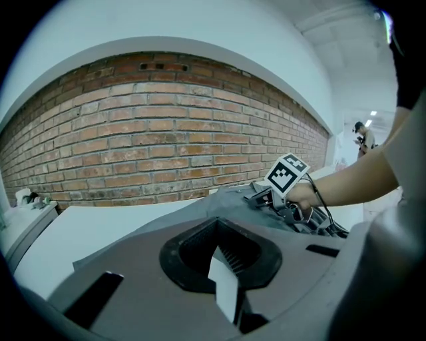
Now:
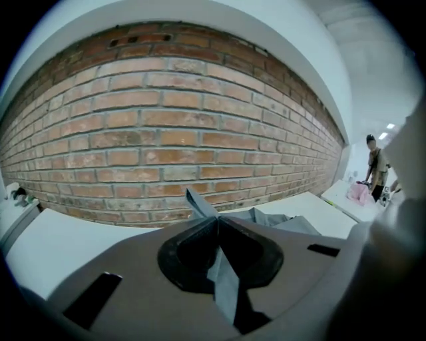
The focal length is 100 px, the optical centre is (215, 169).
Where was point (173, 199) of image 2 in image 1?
[197, 180]
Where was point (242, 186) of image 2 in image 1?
[242, 170]
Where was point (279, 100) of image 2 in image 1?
[261, 108]
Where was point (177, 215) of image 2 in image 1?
[199, 193]
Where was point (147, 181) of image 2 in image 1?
[179, 167]
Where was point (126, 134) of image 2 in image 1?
[165, 135]
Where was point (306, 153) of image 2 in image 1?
[288, 144]
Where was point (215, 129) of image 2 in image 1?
[221, 131]
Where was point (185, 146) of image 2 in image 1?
[204, 143]
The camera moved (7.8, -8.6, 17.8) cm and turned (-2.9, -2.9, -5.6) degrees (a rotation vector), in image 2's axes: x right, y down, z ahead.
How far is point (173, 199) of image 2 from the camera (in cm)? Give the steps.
Same point in image 1: (197, 180)
Lens distortion: small
Corrected for the turn = (197, 180) rotated by (2.9, 2.9, 5.6) degrees = (202, 173)
Disparity in x = 202 − 173 = 29 px
Pixels from centre = 202 − 215 = -13 px
Depth = (focal length × move right − pixels from centre × move ahead) / disparity = (100 × 7.8 − (-13) × 17.8) / 29 = (780 − (-231.4)) / 29 = 1011.4 / 29 = 34.9 cm
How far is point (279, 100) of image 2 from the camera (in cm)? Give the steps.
Same point in image 1: (261, 108)
Lens distortion: too large to triangulate
Depth by eye ≈ 35.6 cm
